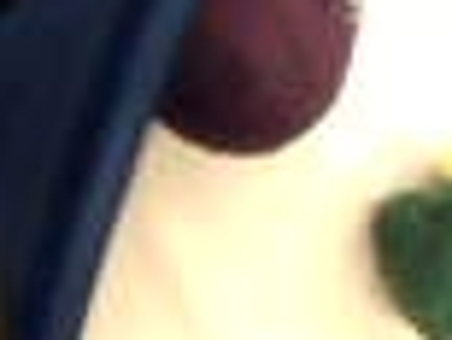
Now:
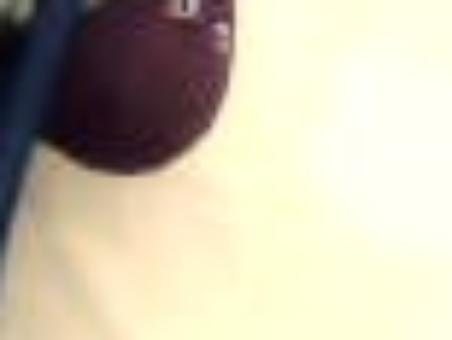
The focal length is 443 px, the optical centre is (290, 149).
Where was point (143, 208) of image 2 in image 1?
[252, 192]
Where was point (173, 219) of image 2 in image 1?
[279, 206]
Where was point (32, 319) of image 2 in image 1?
[117, 307]
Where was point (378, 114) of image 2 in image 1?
out of view
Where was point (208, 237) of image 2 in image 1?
[311, 225]
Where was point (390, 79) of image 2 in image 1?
out of view
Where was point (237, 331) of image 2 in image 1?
[331, 327]
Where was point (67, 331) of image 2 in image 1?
[154, 321]
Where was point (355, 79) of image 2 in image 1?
out of view
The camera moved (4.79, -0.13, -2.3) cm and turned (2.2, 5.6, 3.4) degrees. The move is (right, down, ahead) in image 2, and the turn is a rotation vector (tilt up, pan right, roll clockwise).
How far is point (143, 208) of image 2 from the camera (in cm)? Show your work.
In image 1: (252, 192)
Lens distortion: small
Without the rotation = (252, 192) rotated by (-2.2, -5.6, -3.4) degrees = (211, 213)
Disparity in x = 211 - 143 = 68 px
Pixels from centre = 211 - 290 = -79 px
Depth = (focal length × move right - pixels from centre × move ahead) / disparity = (443 × 4.79 - (-79) × (-2.3)) / 68 = (2121.97 - 181.7) / 68 = 1940.27 / 68 = 28.5 cm
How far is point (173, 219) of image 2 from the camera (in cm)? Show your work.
In image 1: (279, 206)
Lens distortion: small
Without the rotation = (279, 206) rotated by (-2.2, -5.6, -3.4) degrees = (239, 226)
Disparity in x = 239 - 173 = 66 px
Pixels from centre = 239 - 290 = -51 px
Depth = (focal length × move right - pixels from centre × move ahead) / disparity = (443 × 4.79 - (-51) × (-2.3)) / 66 = (2121.97 - 117.3) / 66 = 2004.67 / 66 = 30.4 cm
